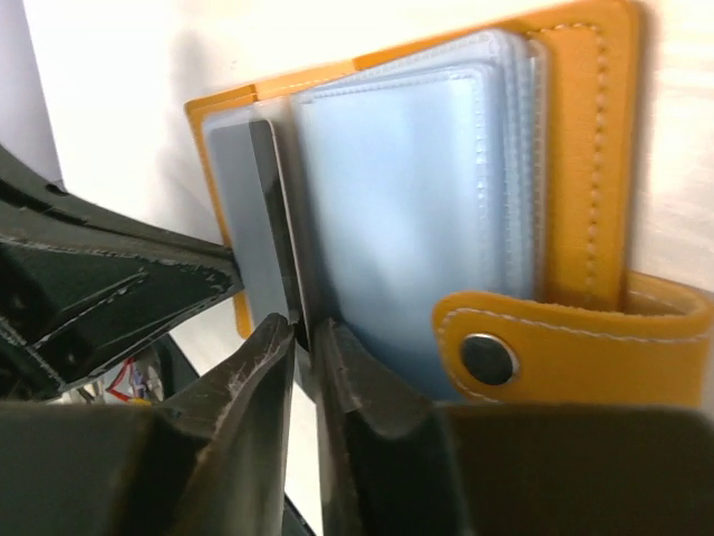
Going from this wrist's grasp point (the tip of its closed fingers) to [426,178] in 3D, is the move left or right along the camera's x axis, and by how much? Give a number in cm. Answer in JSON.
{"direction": "right", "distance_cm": 3.1}

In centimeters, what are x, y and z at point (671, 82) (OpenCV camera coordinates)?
(4.6, -2.7, 7.4)

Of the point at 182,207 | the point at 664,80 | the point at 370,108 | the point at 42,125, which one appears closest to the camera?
the point at 664,80

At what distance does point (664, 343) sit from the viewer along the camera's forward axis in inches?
2.97

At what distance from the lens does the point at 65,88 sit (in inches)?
16.29

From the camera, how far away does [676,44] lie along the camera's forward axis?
2.86 inches

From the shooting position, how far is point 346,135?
4.62 inches

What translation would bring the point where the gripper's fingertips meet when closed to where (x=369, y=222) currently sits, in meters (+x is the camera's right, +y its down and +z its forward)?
(0.020, -0.029, -0.028)

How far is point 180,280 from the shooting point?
0.18 meters

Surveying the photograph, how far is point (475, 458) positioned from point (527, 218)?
0.07 m

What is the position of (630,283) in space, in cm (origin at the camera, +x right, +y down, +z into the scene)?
(4.6, 0.3, 8.5)

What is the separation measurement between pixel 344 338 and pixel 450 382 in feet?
0.09

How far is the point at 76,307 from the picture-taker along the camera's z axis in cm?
17.0

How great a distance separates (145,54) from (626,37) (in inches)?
9.17

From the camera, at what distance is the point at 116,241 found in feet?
0.55

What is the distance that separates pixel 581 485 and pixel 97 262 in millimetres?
171

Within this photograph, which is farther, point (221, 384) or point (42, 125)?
point (42, 125)

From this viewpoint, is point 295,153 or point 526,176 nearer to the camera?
point 526,176

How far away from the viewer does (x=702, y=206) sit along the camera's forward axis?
76mm

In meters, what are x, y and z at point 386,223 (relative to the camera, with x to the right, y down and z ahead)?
(0.007, -0.010, 0.115)

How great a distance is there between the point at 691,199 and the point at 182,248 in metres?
0.16

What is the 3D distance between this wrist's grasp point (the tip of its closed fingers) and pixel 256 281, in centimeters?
3.3

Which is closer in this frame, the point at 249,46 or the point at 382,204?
the point at 382,204

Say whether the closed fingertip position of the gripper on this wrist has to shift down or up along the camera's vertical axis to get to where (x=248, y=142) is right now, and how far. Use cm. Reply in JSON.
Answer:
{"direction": "up", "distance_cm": 5.6}

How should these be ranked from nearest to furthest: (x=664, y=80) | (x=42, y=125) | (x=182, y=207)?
(x=664, y=80) → (x=182, y=207) → (x=42, y=125)

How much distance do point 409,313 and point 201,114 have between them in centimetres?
13.0

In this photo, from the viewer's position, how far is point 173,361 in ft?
1.13
